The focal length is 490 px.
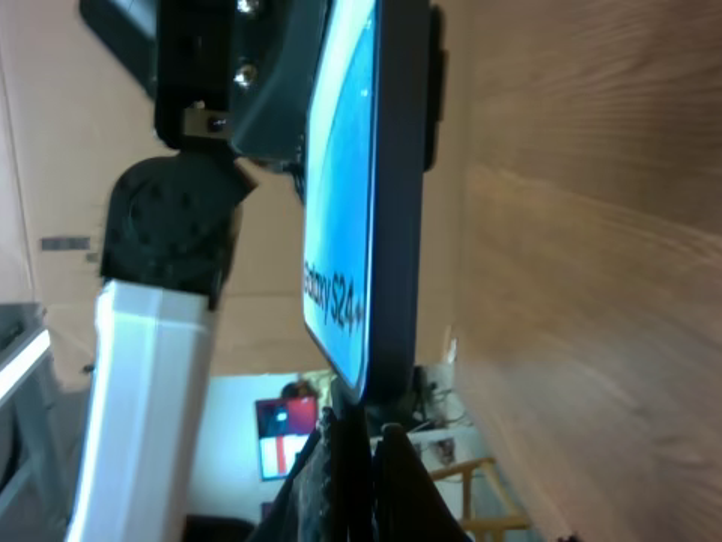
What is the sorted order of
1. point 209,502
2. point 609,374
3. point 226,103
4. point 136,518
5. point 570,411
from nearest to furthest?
point 226,103, point 136,518, point 609,374, point 570,411, point 209,502

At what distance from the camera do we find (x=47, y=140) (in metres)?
0.690

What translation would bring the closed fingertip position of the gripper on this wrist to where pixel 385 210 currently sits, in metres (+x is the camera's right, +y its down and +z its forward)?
(0.001, -0.043, -0.022)

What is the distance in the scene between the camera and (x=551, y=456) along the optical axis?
0.563 metres

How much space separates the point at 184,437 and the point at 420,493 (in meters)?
0.237

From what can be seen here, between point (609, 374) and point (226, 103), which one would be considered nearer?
point (226, 103)

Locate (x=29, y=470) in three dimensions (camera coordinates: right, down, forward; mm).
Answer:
(-2161, 1300, 3226)

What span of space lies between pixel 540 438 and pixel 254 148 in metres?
0.548

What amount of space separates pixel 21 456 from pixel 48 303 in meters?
3.219

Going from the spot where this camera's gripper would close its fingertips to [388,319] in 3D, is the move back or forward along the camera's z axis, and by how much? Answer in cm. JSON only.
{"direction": "back", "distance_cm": 2.1}

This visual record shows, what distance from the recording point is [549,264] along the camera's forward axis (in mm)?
540

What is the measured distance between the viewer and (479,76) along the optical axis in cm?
69.5

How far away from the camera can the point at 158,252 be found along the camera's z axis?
0.240 m

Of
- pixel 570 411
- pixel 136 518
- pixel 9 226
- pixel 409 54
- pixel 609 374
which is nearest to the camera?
pixel 409 54

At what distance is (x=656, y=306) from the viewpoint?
1.261ft

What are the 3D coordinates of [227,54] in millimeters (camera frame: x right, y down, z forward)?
(-48, -78, 177)

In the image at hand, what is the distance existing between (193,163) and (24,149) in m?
0.610

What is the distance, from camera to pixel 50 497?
11.060ft

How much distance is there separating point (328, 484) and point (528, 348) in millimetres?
578

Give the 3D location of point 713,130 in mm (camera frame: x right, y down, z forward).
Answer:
(241, -96, 323)

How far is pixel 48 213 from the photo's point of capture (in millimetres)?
708

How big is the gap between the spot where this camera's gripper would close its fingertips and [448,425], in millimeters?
2949

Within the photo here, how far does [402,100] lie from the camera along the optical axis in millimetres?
72

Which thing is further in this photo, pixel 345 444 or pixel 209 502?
pixel 209 502

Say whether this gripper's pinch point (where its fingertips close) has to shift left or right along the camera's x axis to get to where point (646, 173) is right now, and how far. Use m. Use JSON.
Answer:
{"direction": "right", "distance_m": 0.228}

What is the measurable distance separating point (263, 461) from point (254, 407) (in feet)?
1.051
